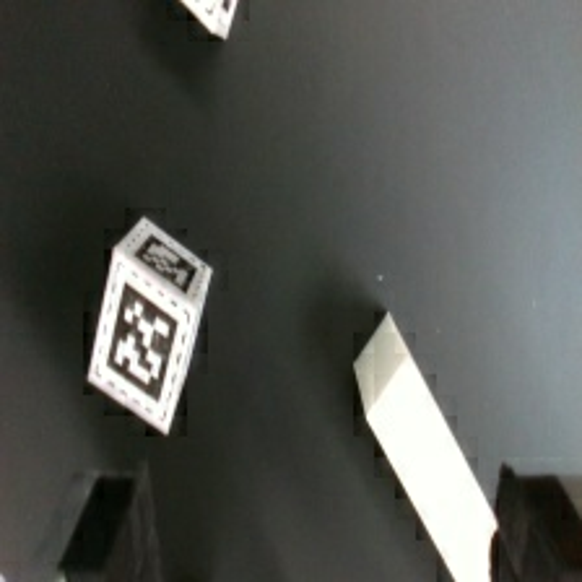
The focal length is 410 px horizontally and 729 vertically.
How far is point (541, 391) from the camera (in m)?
0.187
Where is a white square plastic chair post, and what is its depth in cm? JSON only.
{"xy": [157, 289], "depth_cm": 14.6}
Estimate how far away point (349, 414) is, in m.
0.187
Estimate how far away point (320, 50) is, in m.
0.162
